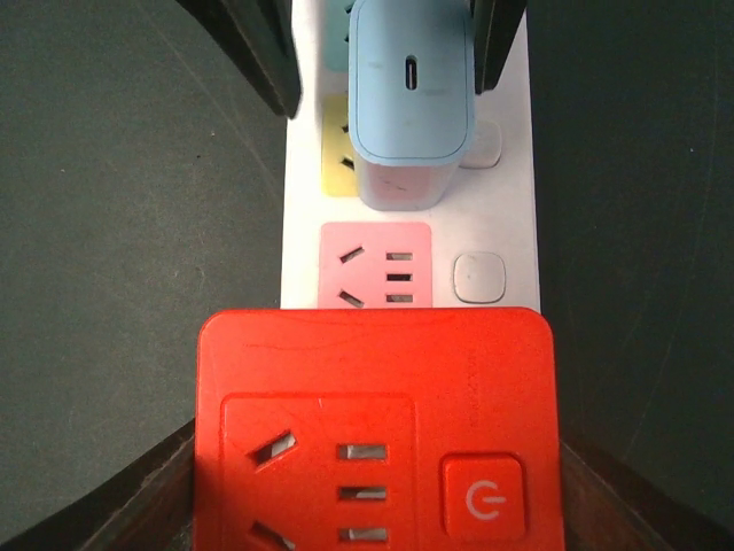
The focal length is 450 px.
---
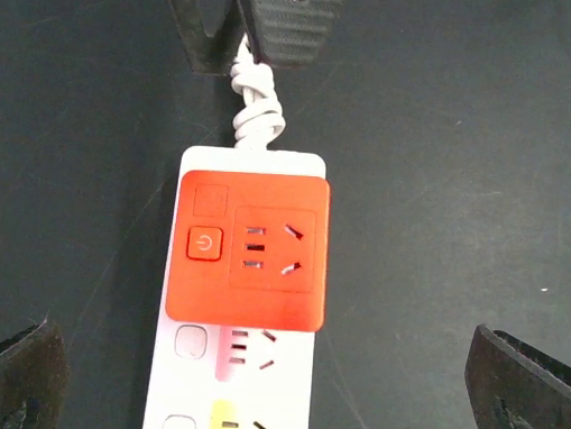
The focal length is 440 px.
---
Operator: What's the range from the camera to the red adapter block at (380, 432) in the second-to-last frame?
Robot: approximately 7.0cm
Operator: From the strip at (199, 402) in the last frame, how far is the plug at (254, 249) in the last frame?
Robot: approximately 9.2cm
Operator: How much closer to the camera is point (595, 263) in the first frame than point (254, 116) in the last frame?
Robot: 8.4cm
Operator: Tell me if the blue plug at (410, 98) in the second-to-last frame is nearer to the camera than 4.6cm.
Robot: no
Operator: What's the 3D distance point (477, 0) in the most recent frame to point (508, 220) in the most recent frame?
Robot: approximately 14.8cm
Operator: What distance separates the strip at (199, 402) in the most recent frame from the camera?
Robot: approximately 20.9cm
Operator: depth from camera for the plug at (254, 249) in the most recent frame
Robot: approximately 16.7cm
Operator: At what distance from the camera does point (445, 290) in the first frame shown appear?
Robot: approximately 13.1cm
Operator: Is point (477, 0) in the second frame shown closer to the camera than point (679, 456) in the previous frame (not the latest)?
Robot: no
